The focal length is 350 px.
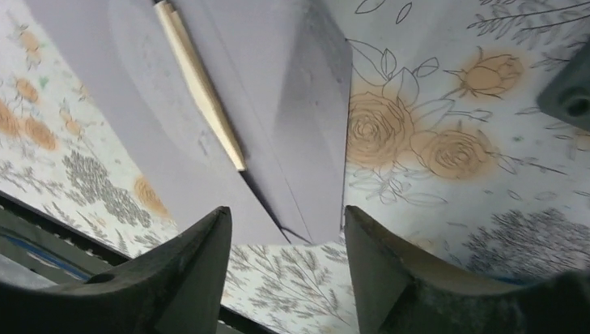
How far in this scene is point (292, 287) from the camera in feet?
0.89

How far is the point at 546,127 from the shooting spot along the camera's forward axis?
14.3cm

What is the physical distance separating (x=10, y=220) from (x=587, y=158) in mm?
503

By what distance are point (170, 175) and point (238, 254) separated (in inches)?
3.15

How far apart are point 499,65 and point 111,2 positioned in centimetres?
18.3

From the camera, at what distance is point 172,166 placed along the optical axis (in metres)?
0.23

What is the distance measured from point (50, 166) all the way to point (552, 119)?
34.3 cm

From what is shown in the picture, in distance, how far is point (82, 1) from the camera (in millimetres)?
182

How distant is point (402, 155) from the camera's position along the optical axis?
0.17 metres

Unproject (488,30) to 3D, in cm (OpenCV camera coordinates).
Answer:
(7.2, -5.1, 13.0)

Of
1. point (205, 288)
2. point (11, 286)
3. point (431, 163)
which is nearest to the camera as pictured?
point (11, 286)

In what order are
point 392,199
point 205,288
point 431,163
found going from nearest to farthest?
point 205,288
point 431,163
point 392,199

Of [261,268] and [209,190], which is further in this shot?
[261,268]

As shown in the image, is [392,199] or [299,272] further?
[299,272]

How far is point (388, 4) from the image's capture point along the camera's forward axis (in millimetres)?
137

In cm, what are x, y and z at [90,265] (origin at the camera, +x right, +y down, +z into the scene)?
(-22.6, 10.9, 37.9)

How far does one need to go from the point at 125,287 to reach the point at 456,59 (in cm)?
13.8

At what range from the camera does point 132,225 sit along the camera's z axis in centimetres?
29.9

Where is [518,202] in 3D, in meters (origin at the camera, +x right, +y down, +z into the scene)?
(0.106, 0.017, 0.167)

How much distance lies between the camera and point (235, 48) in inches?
6.63

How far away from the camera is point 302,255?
0.24m

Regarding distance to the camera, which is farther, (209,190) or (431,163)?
(209,190)

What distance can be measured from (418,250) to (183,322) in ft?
0.21
